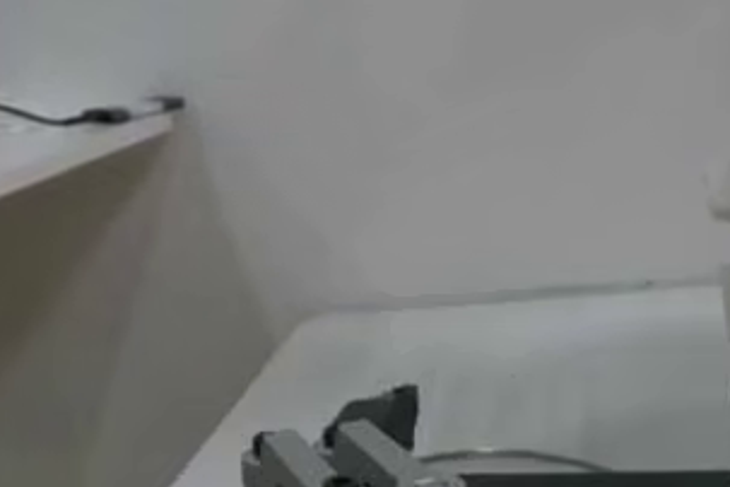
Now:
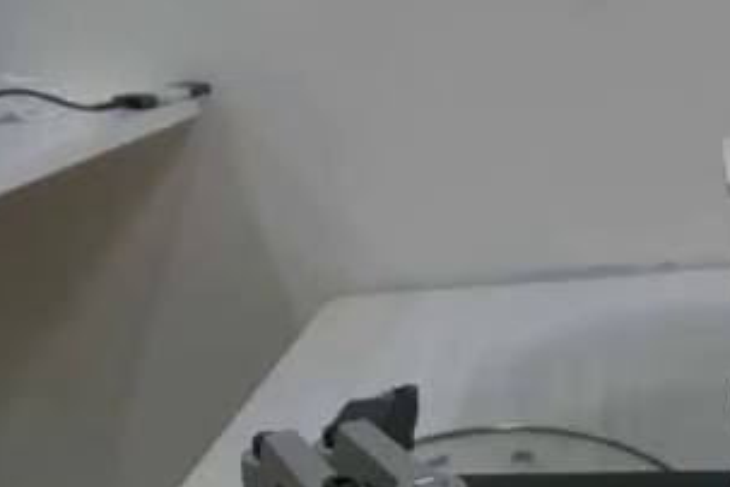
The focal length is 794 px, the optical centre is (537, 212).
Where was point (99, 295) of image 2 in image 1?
[67, 313]
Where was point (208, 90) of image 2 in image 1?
[181, 105]
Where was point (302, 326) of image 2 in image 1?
[276, 345]
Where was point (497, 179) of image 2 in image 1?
[476, 196]
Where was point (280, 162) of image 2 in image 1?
[255, 178]
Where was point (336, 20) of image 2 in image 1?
[313, 35]
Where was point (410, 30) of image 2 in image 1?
[389, 45]
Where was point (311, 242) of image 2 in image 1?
[287, 259]
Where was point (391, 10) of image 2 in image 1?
[369, 25]
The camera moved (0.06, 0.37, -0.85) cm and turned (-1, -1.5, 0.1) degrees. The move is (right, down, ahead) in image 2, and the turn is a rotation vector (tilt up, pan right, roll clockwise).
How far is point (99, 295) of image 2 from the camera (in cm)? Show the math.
In image 1: (67, 313)
Lens distortion: small
With the camera's turn undone = (67, 313) rotated by (1, 1.5, -0.1) degrees = (96, 298)
Parallax in x = 96 - 99 = -3 px, too small to triangulate
Depth by eye ≈ 82.1 cm
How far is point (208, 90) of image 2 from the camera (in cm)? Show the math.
In image 1: (181, 105)
Lens distortion: small
With the camera's turn undone = (181, 105) rotated by (1, 1.5, -0.1) degrees = (205, 93)
Parallax in x = 205 - 208 = -3 px, too small to triangulate
Depth by eye ≈ 74.5 cm
